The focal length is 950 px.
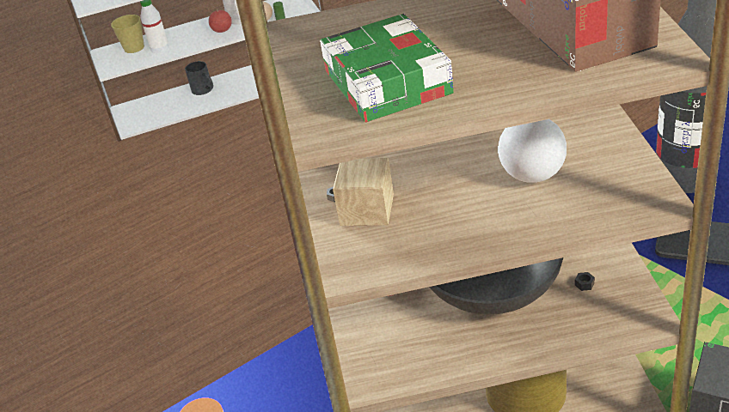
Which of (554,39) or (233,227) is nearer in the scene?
(554,39)

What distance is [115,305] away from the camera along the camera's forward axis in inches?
85.71

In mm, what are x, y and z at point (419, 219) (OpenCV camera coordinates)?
(45, 11, 787)

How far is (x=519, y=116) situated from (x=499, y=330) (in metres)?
0.270

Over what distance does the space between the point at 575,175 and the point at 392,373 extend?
0.774 ft

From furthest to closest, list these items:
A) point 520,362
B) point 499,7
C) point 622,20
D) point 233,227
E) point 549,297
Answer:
1. point 233,227
2. point 549,297
3. point 520,362
4. point 499,7
5. point 622,20

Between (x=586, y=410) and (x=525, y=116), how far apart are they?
1.335 feet

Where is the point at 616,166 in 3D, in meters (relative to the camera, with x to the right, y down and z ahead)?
(0.215, -0.033, 0.807)

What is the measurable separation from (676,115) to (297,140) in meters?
0.637

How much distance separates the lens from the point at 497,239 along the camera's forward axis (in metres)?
0.756

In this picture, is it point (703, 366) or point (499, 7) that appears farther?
point (703, 366)

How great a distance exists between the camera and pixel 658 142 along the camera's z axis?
1188 millimetres

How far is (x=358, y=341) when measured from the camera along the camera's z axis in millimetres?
873

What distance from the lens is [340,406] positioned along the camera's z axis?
79.7 cm

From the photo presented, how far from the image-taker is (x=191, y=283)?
220.3cm

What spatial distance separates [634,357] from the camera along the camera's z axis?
988mm

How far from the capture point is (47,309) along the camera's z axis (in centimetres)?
219.8
